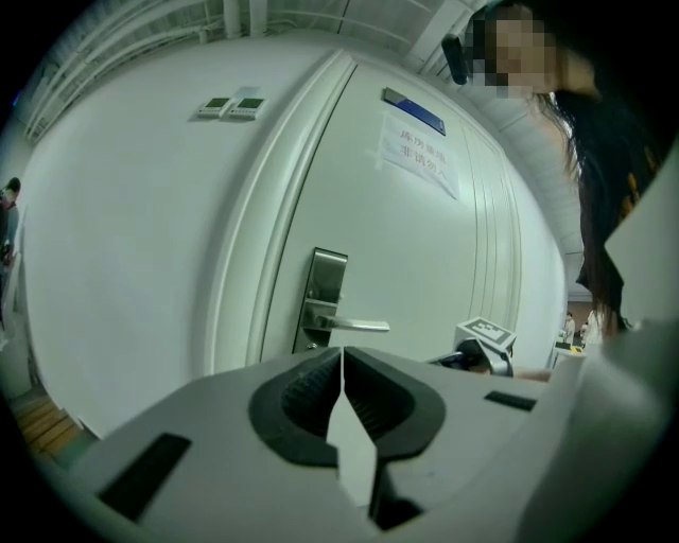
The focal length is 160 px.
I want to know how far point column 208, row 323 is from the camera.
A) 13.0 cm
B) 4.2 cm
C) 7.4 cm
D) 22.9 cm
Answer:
D
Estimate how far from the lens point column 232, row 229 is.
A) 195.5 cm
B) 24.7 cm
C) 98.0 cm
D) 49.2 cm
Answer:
B
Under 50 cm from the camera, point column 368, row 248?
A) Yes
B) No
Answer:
A
